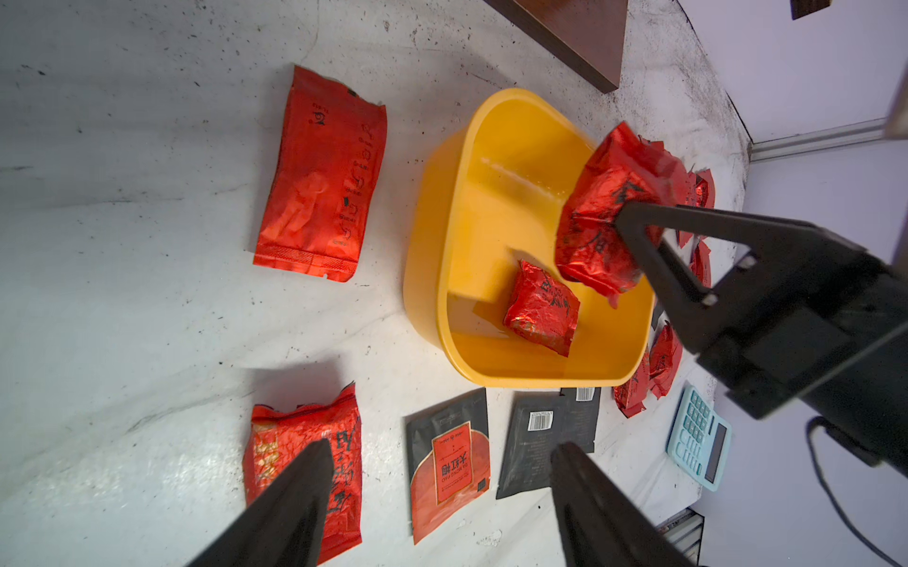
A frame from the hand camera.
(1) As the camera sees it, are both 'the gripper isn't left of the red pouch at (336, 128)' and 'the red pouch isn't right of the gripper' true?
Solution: Yes
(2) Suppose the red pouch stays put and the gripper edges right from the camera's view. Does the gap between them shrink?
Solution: No
